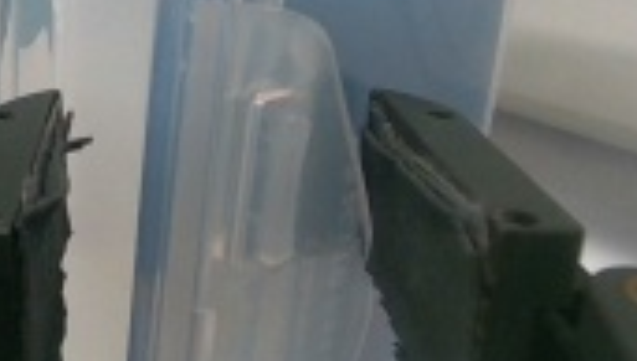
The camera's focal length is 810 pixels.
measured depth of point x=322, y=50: 3.6 in
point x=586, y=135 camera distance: 12.7 in
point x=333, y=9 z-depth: 3.7 in
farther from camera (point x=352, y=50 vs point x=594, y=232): point x=594, y=232
